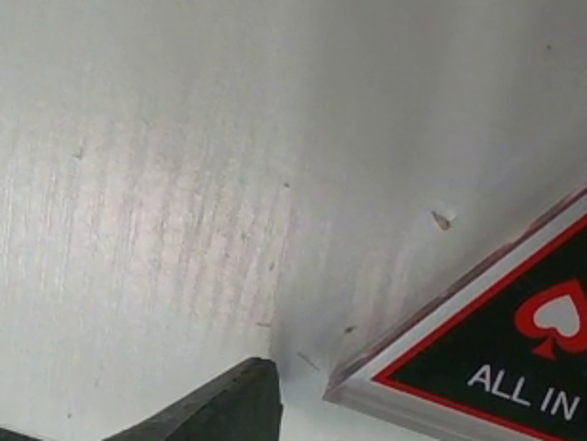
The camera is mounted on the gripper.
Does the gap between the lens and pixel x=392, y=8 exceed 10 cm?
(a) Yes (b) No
(a) Yes
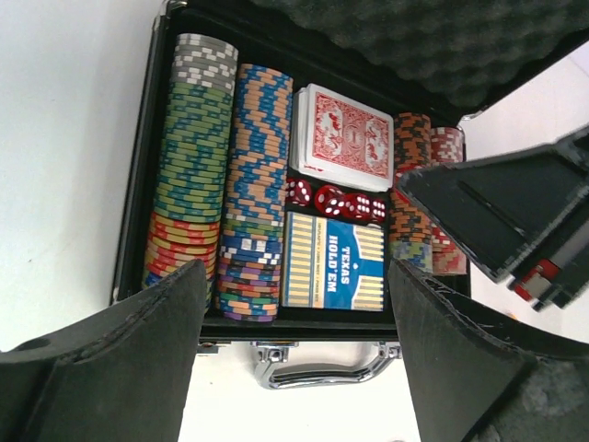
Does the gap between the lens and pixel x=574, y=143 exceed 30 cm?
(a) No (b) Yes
(a) No
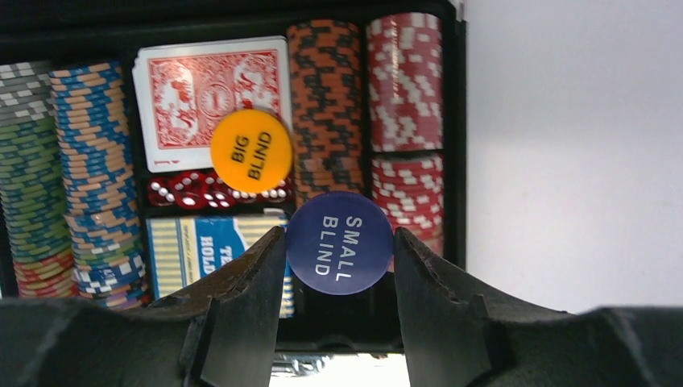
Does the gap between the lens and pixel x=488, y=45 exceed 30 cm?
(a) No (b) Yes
(a) No
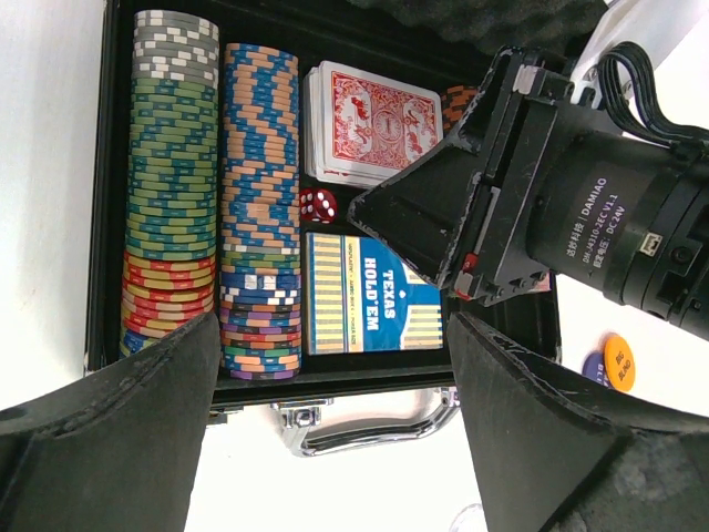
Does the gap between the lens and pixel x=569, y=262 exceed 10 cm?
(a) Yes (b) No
(a) Yes
